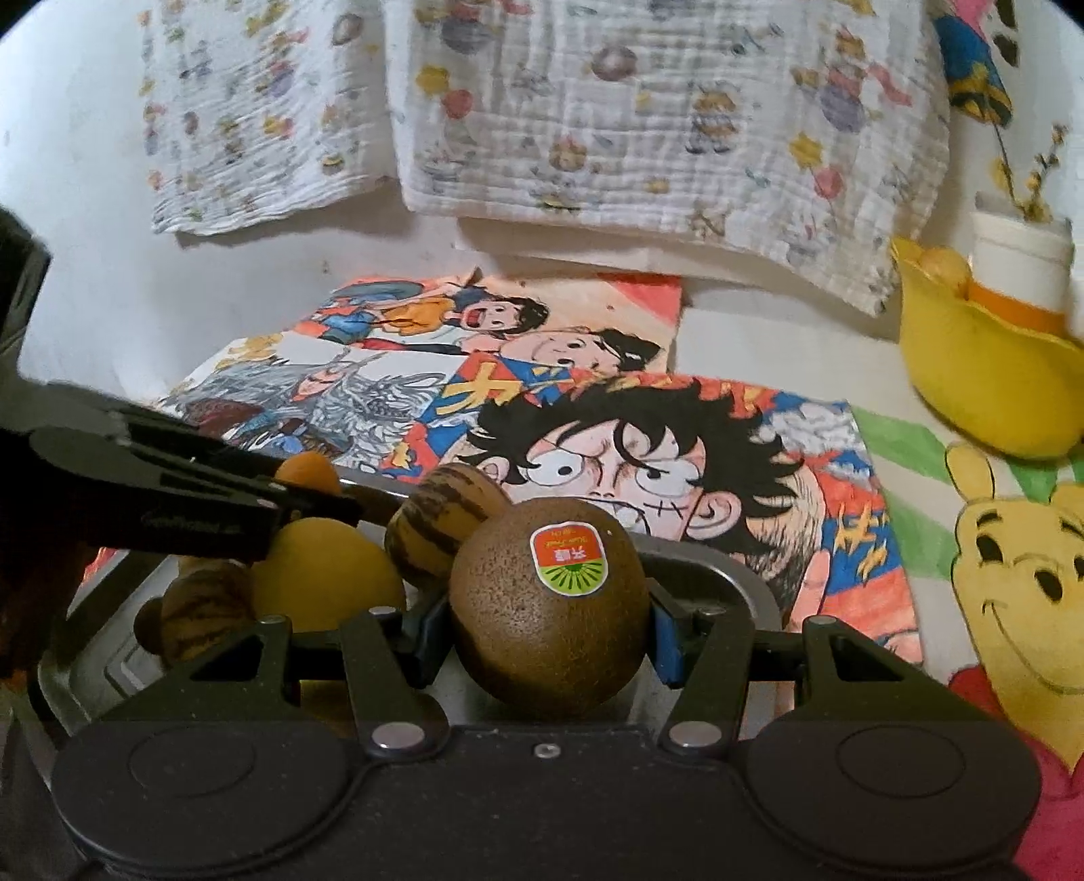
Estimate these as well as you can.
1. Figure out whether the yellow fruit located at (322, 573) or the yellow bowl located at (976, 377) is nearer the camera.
Should be the yellow fruit.
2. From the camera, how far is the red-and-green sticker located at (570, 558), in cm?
About 11.1cm from the camera.
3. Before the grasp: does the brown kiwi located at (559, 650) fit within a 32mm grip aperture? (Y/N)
N
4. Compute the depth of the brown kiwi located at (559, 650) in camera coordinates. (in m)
I'd estimate 0.103m.
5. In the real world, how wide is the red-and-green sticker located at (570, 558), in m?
That'd be about 0.016m.
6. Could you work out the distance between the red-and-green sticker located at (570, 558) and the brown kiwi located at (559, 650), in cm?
2.1cm or so.
